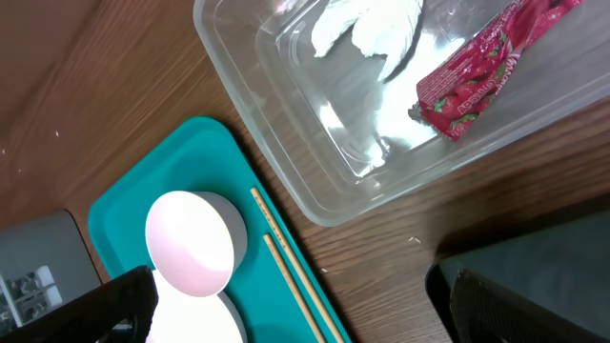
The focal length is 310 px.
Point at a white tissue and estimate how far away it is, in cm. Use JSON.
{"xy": [384, 19], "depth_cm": 24.2}
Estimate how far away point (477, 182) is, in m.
0.257
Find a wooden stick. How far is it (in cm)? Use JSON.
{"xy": [276, 229], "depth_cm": 33.1}
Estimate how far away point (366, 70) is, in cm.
27.4
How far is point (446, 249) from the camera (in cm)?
27.4
